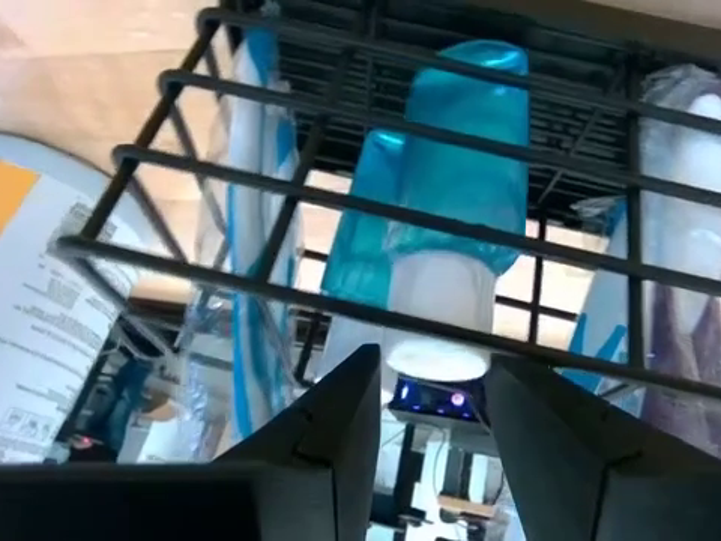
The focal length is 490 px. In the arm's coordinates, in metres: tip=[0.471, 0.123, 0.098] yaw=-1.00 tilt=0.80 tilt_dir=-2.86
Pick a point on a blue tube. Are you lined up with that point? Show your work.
Blue tube: at (418, 196)
Going straight down, the gripper lands at: (430, 360)
Offset right in the image ≈ -0.012 m
Offset up in the image ≈ 0.015 m
Image right, in the arm's axes = (cos(yaw), sin(yaw)) = (cos(-1.00), sin(-1.00)) = (0.540, -0.841)
Image up, in the arm's axes = (-sin(yaw), cos(yaw)) = (0.841, 0.540)
Move = offset right × image right + offset up × image up = -0.012 × (0.540, -0.841) + 0.015 × (0.841, 0.540) = (0.006, 0.018) m
New position = tip + move = (0.471, 0.123) + (0.006, 0.018) = (0.477, 0.141) m
Length of the move = √(0.006² + 0.018²) = 0.019 m
Lined up (within 0.02 m)? 0.019 < 0.02, so yes
